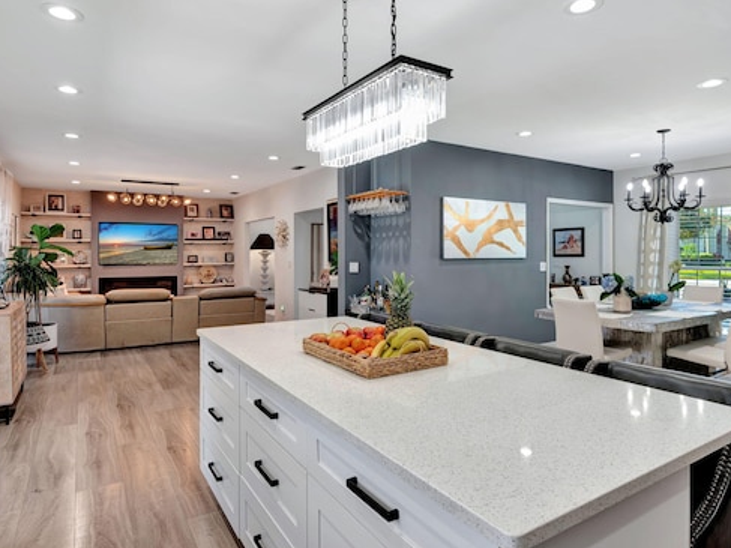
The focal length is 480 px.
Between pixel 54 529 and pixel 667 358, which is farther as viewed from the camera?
pixel 667 358

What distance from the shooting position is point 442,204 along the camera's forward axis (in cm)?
505

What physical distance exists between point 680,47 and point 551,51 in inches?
28.4

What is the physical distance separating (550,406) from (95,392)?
4.35 metres

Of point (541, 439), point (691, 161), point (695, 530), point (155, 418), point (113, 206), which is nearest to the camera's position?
point (541, 439)

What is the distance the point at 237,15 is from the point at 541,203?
182 inches

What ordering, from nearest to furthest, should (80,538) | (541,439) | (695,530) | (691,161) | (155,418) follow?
(541,439) → (695,530) → (80,538) → (155,418) → (691,161)

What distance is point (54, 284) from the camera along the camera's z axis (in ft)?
16.9

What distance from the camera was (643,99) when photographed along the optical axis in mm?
3603

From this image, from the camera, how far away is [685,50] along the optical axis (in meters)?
2.71

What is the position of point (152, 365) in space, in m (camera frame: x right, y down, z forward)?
(-2.43, 1.04, 5.45)

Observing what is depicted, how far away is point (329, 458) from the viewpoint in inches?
51.6

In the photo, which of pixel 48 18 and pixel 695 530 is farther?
pixel 48 18

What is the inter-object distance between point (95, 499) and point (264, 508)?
1360mm

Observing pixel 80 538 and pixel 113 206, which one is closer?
pixel 80 538

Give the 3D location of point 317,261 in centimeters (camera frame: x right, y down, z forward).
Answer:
(-81, -21, 801)

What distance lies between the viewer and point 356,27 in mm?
2415

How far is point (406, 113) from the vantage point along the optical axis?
1896 millimetres

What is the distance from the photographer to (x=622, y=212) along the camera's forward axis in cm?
668

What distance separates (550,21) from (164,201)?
803 centimetres

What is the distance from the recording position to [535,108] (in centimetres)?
382

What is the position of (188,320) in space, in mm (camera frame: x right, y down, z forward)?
(-2428, 630, 6546)

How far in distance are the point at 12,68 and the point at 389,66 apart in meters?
2.63
